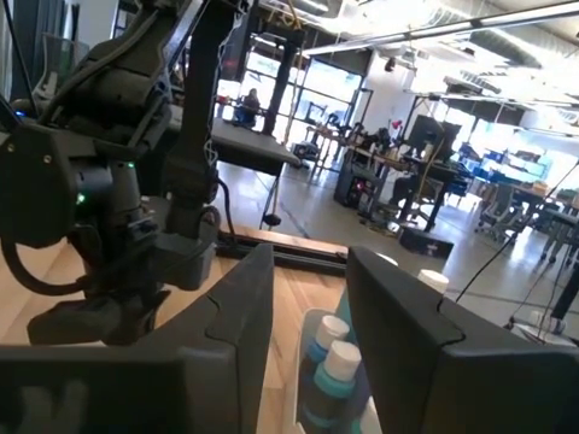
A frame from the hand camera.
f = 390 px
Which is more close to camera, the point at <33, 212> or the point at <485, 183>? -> Of the point at <33, 212> and the point at <485, 183>, the lower depth value goes to the point at <33, 212>.
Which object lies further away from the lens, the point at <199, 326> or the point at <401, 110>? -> Of the point at <199, 326> and the point at <401, 110>, the one sitting further away is the point at <401, 110>.
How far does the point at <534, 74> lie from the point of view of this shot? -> Seen from the camera, the point at <534, 74> lies at a depth of 4.8 m.
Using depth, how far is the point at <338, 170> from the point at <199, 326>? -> The point at <338, 170> and the point at <199, 326> are 5.5 m apart.
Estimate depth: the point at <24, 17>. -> From where the picture was taken, the point at <24, 17> is about 4.3 m away.
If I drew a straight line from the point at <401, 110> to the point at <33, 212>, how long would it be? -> The vector from the point at <401, 110> to the point at <33, 212> has a length of 5.4 m.
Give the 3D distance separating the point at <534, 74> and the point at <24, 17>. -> The real-world distance between the point at <534, 74> and the point at <24, 17> is approximately 6.0 m.
